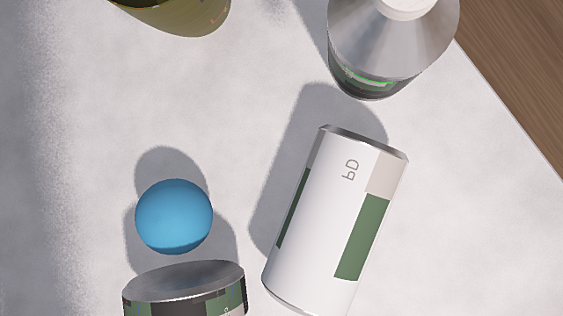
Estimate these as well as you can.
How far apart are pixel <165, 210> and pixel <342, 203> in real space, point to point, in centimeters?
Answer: 12.0 centimeters
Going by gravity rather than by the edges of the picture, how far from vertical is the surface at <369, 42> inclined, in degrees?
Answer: 32°
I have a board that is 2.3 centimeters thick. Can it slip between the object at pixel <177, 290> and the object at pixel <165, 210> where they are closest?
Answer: no
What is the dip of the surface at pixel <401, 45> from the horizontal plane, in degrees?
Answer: 58°
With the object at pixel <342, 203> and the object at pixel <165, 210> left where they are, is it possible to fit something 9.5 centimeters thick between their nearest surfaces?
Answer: no
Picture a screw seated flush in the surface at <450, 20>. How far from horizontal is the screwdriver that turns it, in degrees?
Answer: 32°
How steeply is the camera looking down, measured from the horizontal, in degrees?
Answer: 83°
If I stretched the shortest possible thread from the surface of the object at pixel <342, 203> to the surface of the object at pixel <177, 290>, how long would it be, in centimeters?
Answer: 1.1 centimeters
